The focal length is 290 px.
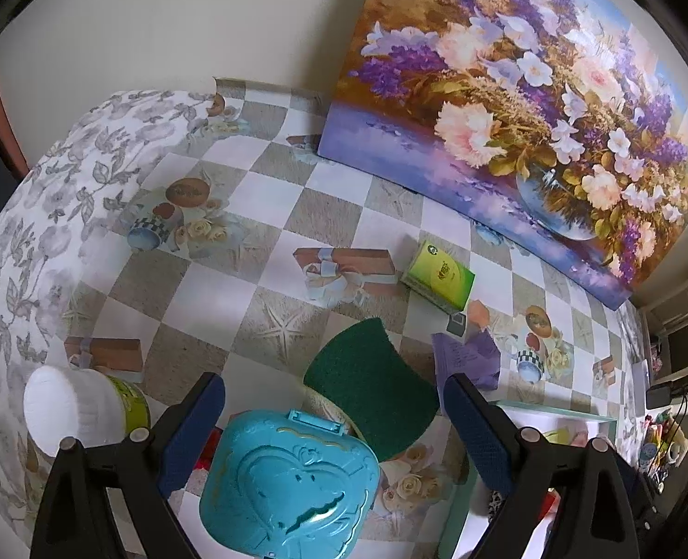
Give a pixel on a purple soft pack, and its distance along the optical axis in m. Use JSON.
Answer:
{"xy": [466, 358], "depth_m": 0.203}

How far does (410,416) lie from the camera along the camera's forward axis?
0.186 metres

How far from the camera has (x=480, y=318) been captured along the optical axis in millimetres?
270

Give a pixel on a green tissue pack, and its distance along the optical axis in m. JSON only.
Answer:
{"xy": [438, 275], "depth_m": 0.250}

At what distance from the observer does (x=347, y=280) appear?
0.254 m

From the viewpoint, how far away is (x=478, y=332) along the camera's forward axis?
26.1cm

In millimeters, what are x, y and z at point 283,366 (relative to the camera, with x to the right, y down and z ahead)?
(-47, 67, 209)

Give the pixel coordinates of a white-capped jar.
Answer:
(79, 414)

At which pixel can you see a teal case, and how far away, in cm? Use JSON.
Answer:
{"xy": [288, 484], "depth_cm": 10.2}

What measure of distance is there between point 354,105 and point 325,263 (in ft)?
0.582

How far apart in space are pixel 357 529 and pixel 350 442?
0.164 feet

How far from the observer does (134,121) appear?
11.68 inches

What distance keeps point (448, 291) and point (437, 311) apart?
0.084 feet

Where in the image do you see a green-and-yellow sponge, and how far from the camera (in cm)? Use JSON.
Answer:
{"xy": [371, 391], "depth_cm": 18.8}

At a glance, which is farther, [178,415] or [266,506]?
[266,506]

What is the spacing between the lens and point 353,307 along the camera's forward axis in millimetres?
245

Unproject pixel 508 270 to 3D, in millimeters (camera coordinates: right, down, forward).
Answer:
(203, -14, 309)

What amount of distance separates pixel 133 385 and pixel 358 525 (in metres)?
0.180

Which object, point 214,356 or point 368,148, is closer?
point 214,356

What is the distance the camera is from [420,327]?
0.251 m

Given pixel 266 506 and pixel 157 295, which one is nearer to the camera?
pixel 266 506

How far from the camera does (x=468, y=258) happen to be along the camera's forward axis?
301mm
